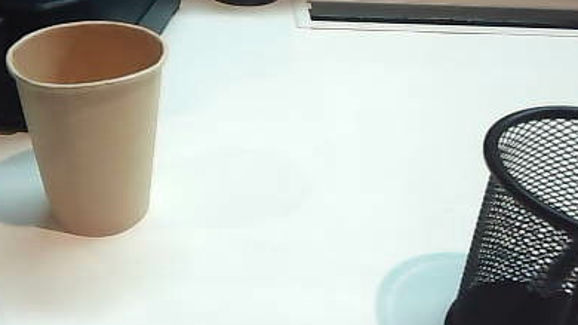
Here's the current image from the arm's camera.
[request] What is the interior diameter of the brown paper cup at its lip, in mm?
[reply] approximately 67 mm
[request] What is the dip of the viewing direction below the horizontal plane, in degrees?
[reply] approximately 34°
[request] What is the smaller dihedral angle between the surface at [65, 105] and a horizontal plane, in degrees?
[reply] approximately 82°
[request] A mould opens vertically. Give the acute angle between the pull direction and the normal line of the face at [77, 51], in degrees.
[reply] approximately 81°
